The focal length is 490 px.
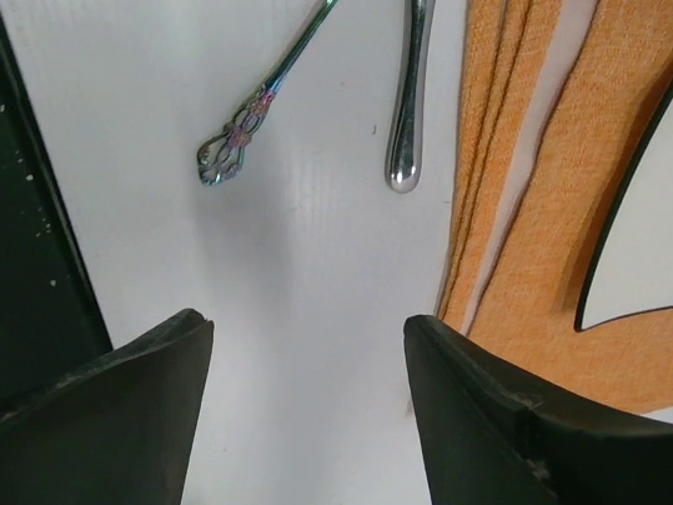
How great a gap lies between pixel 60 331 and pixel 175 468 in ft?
0.605

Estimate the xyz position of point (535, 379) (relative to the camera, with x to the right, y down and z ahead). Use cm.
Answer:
(3.6, 2.3, 8.9)

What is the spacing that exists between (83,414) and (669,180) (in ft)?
1.012

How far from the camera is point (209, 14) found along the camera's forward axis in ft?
0.610

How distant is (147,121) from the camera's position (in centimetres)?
20.4

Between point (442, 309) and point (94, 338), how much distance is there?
0.675 feet

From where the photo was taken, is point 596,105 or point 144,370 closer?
point 144,370

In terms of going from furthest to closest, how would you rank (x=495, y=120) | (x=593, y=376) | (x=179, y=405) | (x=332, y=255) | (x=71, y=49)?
(x=593, y=376)
(x=332, y=255)
(x=495, y=120)
(x=71, y=49)
(x=179, y=405)

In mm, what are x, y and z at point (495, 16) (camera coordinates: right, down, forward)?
(67, -100, 210)

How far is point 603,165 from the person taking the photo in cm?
26.5

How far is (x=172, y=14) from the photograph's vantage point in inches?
7.21

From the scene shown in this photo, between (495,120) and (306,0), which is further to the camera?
(495,120)

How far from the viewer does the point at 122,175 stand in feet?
0.705

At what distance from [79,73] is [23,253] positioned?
0.306ft

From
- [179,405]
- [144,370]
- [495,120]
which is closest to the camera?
[144,370]

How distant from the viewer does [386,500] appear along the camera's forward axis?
0.450 m

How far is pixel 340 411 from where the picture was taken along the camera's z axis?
0.354m

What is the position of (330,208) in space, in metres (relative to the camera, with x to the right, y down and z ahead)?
(-0.003, -0.023, 0.251)

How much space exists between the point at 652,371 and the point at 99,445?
439 mm

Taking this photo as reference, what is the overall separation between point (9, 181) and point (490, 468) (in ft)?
0.715

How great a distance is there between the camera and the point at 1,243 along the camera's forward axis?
218 millimetres

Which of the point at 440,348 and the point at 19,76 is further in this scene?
the point at 19,76

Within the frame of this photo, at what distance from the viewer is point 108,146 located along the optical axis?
0.206 meters
